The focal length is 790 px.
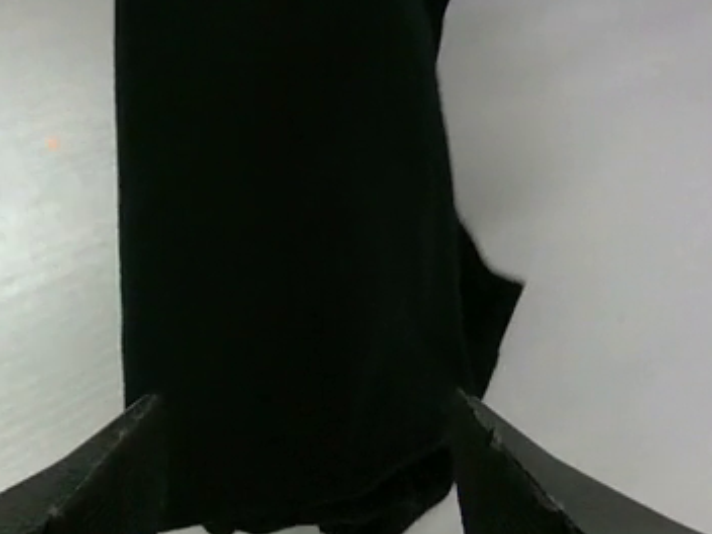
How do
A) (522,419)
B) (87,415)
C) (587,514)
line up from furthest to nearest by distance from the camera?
(522,419), (87,415), (587,514)

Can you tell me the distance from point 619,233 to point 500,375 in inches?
2.74

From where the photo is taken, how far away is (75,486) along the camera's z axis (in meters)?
0.10

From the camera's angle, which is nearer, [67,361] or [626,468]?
[67,361]

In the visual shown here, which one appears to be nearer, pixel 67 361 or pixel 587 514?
pixel 587 514

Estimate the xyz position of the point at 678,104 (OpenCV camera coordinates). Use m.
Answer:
(0.120, -0.061, 0.304)

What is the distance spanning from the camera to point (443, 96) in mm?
280

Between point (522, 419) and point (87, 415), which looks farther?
point (522, 419)

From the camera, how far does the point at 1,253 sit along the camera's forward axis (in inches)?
9.24

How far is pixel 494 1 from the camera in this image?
29.1cm

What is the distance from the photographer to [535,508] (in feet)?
0.31

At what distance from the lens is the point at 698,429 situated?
286mm

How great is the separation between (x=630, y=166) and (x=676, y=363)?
0.07 m

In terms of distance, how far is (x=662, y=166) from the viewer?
0.30m

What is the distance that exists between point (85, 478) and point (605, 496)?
0.07m

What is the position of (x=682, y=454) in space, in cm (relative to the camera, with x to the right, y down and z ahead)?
(11.6, 6.7, 28.3)

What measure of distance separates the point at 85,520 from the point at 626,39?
27.3 centimetres

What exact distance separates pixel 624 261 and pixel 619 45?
8.1cm

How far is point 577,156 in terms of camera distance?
290 millimetres

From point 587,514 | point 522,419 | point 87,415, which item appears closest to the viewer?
point 587,514

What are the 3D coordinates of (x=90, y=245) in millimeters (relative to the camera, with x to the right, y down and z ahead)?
(-82, -7, 242)

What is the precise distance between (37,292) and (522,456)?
17.3cm

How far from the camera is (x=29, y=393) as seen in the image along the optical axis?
0.757ft
